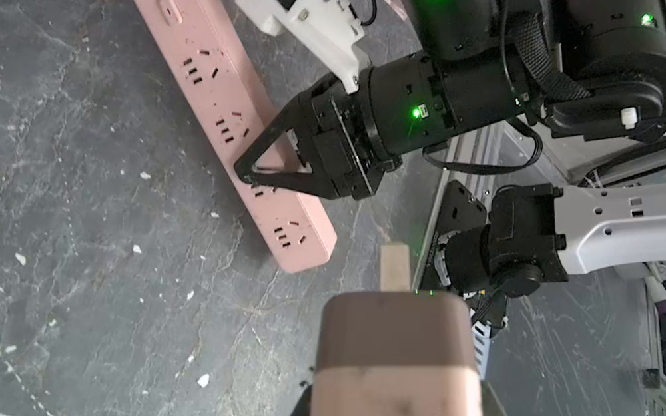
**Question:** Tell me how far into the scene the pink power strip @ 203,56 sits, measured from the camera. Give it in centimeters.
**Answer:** About 29.1 cm

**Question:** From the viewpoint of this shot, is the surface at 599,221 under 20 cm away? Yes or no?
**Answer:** No

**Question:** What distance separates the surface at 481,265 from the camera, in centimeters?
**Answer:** About 44.4 cm

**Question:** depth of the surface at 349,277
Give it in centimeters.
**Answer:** About 43.0 cm

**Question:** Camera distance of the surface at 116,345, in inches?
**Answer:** About 12.5 in

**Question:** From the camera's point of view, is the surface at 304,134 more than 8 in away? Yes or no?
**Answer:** Yes

